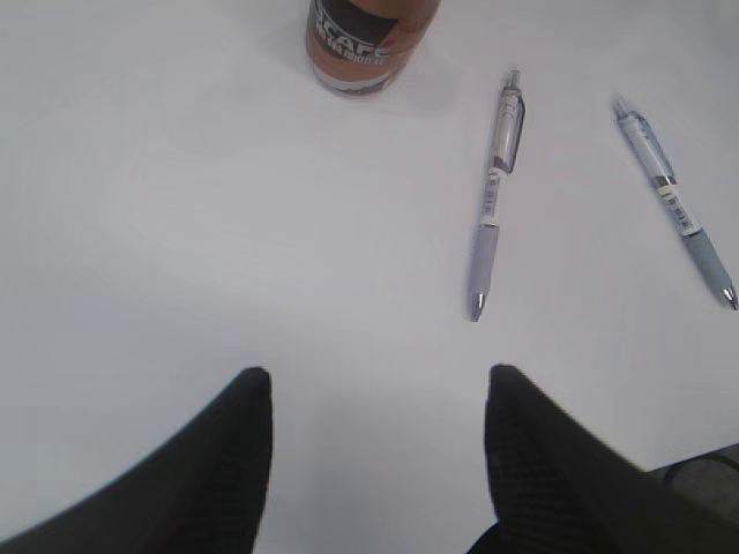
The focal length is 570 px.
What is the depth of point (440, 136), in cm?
31.2
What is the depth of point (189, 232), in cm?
28.1
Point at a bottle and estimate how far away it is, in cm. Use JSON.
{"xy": [360, 40], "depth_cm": 24.0}
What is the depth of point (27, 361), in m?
0.26
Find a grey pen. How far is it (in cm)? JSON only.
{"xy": [512, 109], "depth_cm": 31.8}
